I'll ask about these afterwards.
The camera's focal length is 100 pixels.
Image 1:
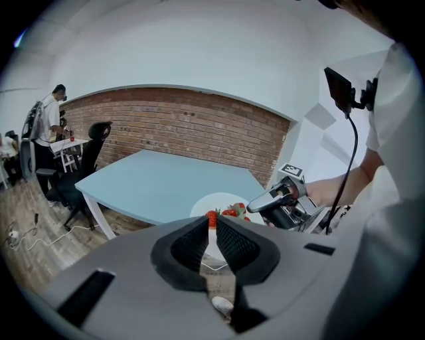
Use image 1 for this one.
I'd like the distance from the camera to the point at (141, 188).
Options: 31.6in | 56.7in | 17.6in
17.6in
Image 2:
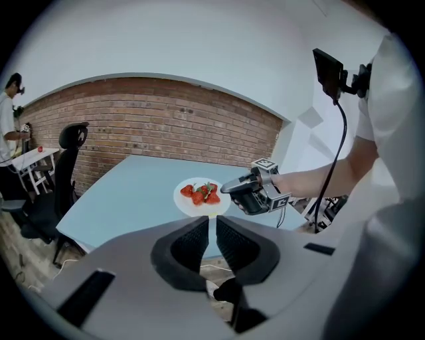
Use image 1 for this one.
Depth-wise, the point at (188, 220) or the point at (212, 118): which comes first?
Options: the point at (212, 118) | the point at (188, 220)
the point at (188, 220)
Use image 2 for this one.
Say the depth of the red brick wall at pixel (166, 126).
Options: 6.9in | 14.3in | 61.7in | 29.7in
29.7in
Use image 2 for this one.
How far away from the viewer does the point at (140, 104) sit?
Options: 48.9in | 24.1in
24.1in
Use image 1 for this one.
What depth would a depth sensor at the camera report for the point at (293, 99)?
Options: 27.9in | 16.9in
27.9in
